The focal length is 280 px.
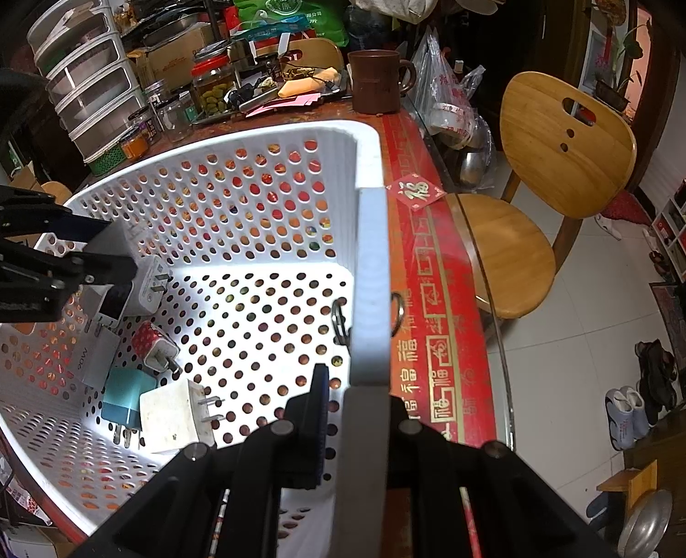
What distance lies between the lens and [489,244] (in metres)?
0.707

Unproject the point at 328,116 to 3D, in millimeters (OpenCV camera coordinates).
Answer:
(-25, -291, 444)

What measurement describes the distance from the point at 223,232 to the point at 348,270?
0.107 metres

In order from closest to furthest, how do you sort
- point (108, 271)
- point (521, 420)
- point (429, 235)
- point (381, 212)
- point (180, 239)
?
1. point (381, 212)
2. point (108, 271)
3. point (180, 239)
4. point (429, 235)
5. point (521, 420)

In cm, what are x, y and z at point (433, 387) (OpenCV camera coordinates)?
(6.3, 7.4, 17.7)

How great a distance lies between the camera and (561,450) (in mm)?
640

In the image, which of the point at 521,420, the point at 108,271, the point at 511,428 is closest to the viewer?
the point at 108,271

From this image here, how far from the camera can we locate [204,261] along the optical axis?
240 millimetres

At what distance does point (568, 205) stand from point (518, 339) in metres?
0.560

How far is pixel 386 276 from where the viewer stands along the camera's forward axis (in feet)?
0.258

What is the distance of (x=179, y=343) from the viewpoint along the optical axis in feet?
0.657

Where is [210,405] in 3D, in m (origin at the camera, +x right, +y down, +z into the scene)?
(-0.094, 0.088, 0.169)

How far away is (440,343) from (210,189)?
0.669 ft

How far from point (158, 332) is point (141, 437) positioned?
0.296ft

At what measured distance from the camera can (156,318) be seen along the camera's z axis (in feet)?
0.709

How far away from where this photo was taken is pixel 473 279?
0.738 feet

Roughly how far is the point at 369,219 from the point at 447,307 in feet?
0.479

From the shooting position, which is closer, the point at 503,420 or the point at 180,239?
the point at 503,420

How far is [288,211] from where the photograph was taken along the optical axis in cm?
19.7

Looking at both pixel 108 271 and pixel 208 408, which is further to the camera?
pixel 208 408

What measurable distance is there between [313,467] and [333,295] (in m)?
0.156

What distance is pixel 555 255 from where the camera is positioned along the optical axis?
693 millimetres
